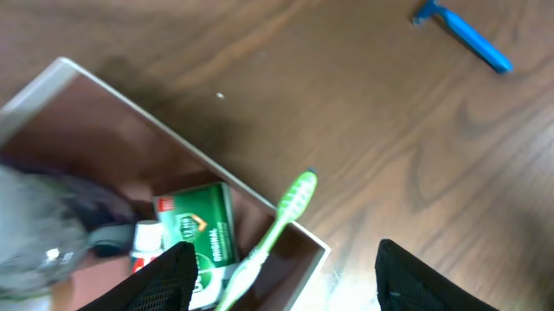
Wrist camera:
<question>Are the jaws nearer the green toothbrush near (279, 222) or the green soap box near (203, 238)?</question>
<answer>green toothbrush</answer>
<question>Is 10 in more than the distance from the fingertips to the toothpaste tube near (142, 250)? Answer yes or no.</question>
<answer>yes</answer>
